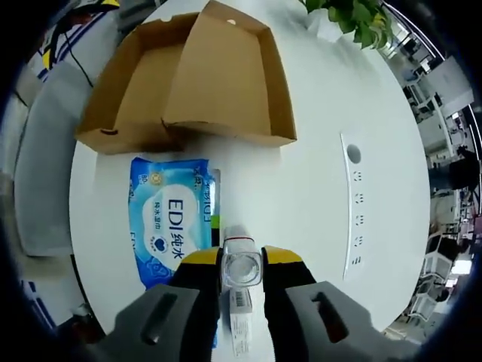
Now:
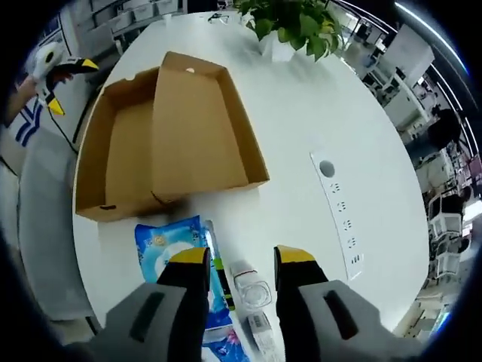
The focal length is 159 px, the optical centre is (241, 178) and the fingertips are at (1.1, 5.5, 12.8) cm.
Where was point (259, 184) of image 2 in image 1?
[282, 142]
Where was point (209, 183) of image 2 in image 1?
[229, 121]
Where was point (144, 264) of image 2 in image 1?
[132, 203]
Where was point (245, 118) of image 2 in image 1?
[281, 74]
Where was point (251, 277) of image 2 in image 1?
[244, 243]
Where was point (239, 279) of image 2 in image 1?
[229, 243]
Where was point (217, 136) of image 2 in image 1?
[248, 85]
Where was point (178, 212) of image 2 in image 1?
[186, 153]
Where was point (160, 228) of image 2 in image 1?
[160, 164]
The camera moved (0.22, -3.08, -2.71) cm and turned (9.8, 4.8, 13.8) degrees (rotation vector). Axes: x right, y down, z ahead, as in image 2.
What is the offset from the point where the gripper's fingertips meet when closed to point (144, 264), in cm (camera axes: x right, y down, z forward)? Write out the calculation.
Same point in image 1: (132, 203)
Lens distortion: too large to triangulate
Depth by eye ≈ 17.5 cm
Right of the camera ≈ -14.3 cm
Down from the camera ≈ 12.6 cm
From the fingertips = (right, down, depth) - fingertips = (-14.3, 12.6, 17.5) - (1.1, 5.5, 12.8) = (-15.4, 7.1, 4.7) cm
Would closing now pinch that exact spot? no
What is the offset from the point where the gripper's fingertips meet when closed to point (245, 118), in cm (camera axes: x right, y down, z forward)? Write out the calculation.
Same point in image 1: (281, 74)
Lens distortion: too large to triangulate
Depth by eye ≈ 26.9 cm
Right of the camera ≈ 0.6 cm
Down from the camera ≈ -10.7 cm
From the fingertips = (right, down, depth) - fingertips = (0.6, -10.7, 26.9) - (1.1, 5.5, 12.8) = (-0.5, -16.2, 14.1) cm
Would closing now pinch that exact spot? no
